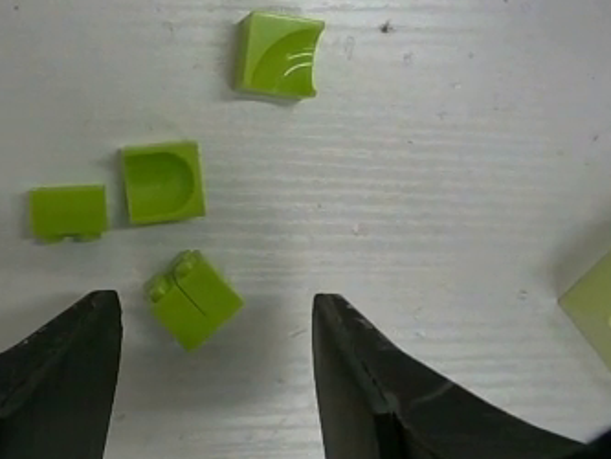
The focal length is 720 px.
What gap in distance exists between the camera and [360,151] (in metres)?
0.168

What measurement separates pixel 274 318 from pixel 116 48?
0.230ft

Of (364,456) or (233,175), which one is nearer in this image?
(364,456)

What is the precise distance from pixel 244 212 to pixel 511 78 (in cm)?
7.1

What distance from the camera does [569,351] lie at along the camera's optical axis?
0.189m

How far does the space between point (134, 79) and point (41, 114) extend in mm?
21

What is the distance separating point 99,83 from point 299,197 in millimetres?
51

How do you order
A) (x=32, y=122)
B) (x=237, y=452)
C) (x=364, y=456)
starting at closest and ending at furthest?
(x=364, y=456) < (x=32, y=122) < (x=237, y=452)

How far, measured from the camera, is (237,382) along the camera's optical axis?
0.552 ft

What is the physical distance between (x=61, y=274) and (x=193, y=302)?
1.24 inches

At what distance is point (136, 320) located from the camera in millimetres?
161

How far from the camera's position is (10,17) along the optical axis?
145 mm

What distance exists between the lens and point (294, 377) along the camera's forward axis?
17.2cm

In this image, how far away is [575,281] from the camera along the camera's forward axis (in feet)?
0.611

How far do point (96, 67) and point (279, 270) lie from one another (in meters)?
0.061

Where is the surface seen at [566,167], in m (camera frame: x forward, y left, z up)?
(0.181, -0.064, 0.015)

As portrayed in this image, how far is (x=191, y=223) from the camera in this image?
160mm

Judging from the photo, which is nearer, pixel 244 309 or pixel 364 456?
pixel 364 456

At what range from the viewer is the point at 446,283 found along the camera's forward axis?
17.8 cm

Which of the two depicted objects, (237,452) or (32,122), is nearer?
(32,122)

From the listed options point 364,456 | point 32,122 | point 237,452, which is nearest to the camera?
point 364,456

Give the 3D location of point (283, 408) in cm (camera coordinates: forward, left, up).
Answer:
(17.2, 0.5, -4.3)

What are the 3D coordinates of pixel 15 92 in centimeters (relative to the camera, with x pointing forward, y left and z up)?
(14.8, 6.1, 2.9)
